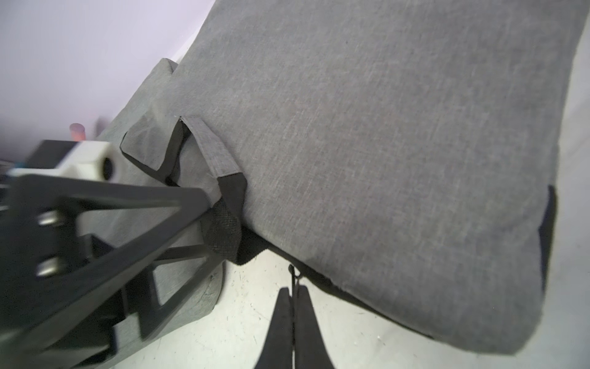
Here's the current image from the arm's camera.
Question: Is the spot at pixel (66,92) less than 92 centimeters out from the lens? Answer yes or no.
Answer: Yes

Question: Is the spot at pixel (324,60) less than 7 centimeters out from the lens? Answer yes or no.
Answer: No

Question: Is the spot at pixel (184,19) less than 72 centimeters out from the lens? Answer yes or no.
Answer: Yes

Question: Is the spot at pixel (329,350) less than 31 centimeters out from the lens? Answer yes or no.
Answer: Yes

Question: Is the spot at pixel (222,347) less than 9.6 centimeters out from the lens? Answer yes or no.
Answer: No

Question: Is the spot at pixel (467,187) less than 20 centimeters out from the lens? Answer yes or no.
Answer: Yes

